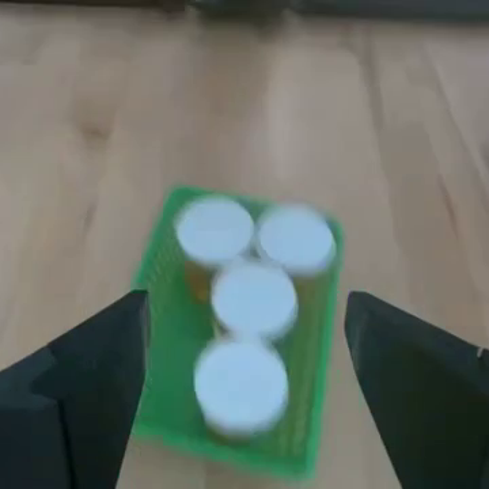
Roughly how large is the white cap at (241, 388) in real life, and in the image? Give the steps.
Actual size ≈ 4.4 cm
Opposite edges: (241, 341), (241, 436)
Size in pixels = 436 − 341 = 95 px
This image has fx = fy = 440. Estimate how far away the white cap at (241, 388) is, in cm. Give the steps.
Distance from the camera = focal length × actual size ÷ size in pixels = 440 × 4.4 ÷ 95 = 20.4 cm
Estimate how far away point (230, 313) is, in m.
0.23
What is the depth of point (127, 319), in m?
0.09
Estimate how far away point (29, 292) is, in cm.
30.7
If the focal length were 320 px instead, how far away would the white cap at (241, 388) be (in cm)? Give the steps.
Distance from the camera = focal length × actual size ÷ size in pixels = 320 × 4.4 ÷ 95 = 14.8 cm
